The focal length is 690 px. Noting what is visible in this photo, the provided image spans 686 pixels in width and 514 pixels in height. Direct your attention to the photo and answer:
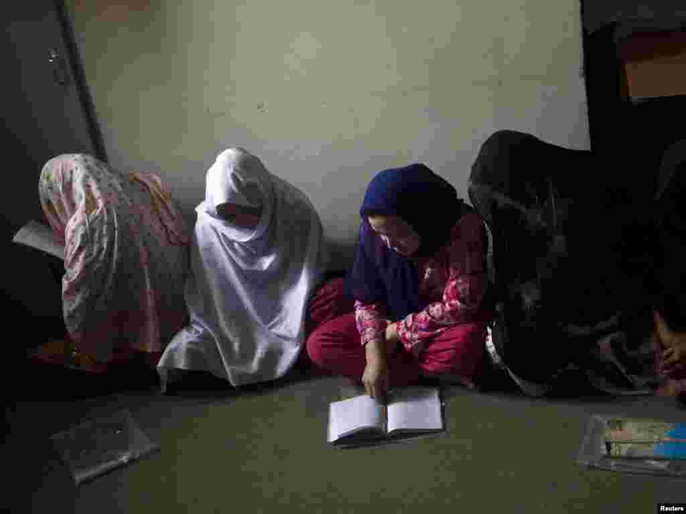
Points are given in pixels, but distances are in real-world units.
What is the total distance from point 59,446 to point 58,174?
0.88 metres

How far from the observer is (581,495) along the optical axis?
1448 mm

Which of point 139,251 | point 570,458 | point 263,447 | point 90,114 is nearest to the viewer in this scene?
point 570,458

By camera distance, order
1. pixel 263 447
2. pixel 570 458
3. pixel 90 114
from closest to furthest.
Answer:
pixel 570 458
pixel 263 447
pixel 90 114

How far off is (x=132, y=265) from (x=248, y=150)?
25.0 inches

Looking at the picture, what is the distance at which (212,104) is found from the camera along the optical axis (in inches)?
99.5

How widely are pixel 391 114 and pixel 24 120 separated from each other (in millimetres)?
1440

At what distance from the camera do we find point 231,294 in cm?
222

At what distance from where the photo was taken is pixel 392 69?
91.7 inches

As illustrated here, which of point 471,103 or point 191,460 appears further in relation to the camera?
point 471,103

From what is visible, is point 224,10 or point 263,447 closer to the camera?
point 263,447

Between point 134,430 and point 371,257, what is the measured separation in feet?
2.81

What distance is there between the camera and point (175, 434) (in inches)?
77.7

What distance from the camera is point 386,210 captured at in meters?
1.73

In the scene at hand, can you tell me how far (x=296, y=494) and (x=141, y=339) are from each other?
2.83ft

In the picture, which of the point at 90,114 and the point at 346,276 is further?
the point at 90,114

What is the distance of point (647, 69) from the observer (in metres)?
2.00

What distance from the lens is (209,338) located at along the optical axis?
218cm

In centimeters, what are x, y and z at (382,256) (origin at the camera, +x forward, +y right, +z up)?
(194, 11, 0)

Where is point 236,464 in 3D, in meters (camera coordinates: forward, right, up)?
(1.80, -0.28, -0.54)

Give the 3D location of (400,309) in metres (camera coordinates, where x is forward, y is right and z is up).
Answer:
(1.97, 0.16, -0.15)

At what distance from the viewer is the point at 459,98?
2303 mm

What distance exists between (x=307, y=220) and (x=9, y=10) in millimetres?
1400
